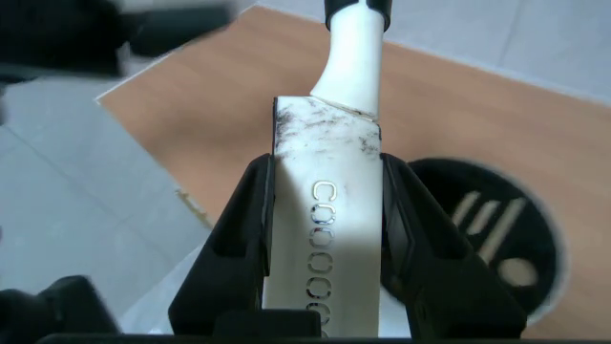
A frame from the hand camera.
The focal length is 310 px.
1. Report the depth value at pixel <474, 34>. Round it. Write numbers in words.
fifty-nine centimetres
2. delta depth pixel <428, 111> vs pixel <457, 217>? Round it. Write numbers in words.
thirty-five centimetres
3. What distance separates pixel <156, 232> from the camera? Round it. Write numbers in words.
one hundred twenty-one centimetres
